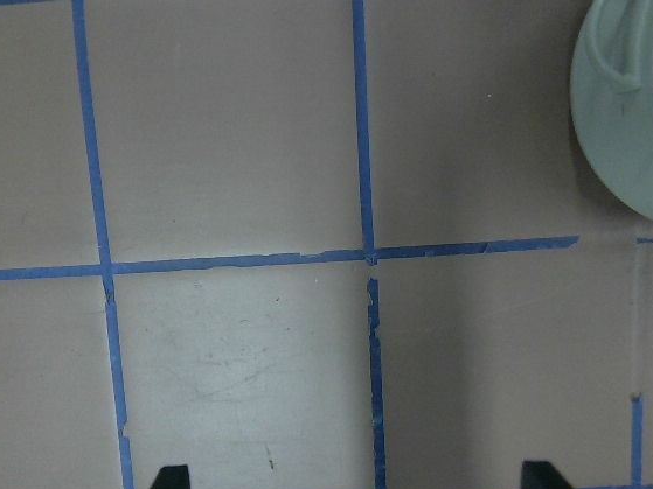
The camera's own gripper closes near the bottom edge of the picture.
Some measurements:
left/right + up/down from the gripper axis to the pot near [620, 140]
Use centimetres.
right: 21.9 cm / up: 13.7 cm
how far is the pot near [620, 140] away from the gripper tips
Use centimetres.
~36.3 cm
